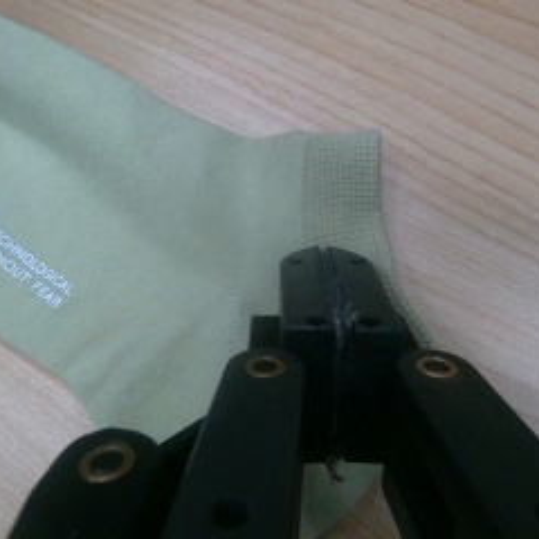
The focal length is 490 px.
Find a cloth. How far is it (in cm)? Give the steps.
Location: (90, 218)
Opposite edges: (42, 362), (130, 82)
Size in the image = √((130 - 42)² + (362 - 82)²) = 294 px
Actual size ≈ 8.0 cm
Depth = focal length × actual size / size in the image = 490 × 8.0 / 294 = 13.3 cm
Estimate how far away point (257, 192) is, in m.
0.12
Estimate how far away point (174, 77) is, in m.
0.14
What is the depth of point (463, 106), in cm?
13.1
